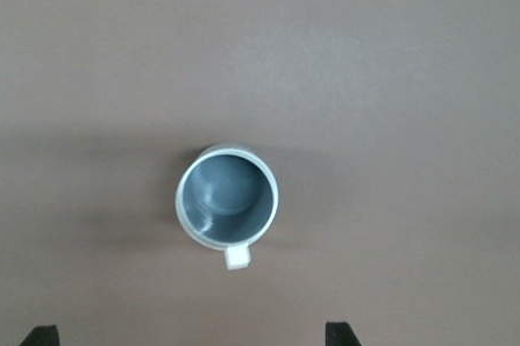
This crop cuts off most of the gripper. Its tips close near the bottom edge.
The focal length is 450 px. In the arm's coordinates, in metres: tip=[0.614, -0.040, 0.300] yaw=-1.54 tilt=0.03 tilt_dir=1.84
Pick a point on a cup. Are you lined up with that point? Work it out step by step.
Cup: pixel (228, 192)
Spot straight below the gripper: (218, 191)
Gap right in the image ≈ 0.010 m
Gap up in the image ≈ 0.000 m
Image right, in the arm's axes = (cos(yaw), sin(yaw)) = (cos(-1.54), sin(-1.54)) = (0.031, -1.000)
Image up, in the arm's axes = (-sin(yaw), cos(yaw)) = (1.000, 0.031)
Move = gap right × image right + gap up × image up = 0.010 × (0.031, -1.000) + 0.000 × (1.000, 0.031) = (0.000, -0.010) m
Target = tip + move = (0.614, -0.040) + (0.000, -0.010) = (0.614, -0.050) m
Distance to move = √(0.000² + (-0.010)²) = 0.010 m
Lined up (within 0.02 m)? 0.010 < 0.02, so yes
